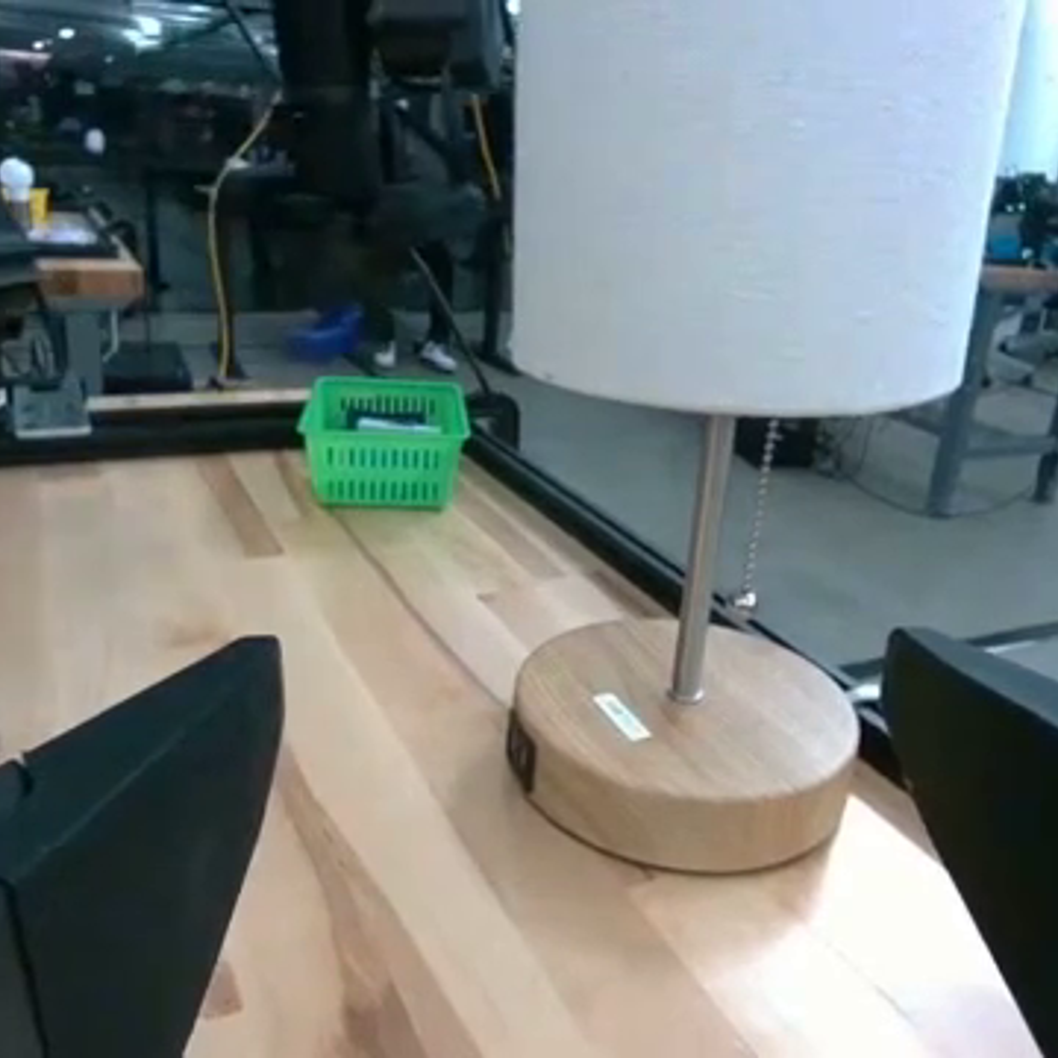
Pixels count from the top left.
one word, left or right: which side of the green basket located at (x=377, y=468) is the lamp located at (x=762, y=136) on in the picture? Right.
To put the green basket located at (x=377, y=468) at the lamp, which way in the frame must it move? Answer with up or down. Up.
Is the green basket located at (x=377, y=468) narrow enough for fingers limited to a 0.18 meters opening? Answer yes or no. Yes.
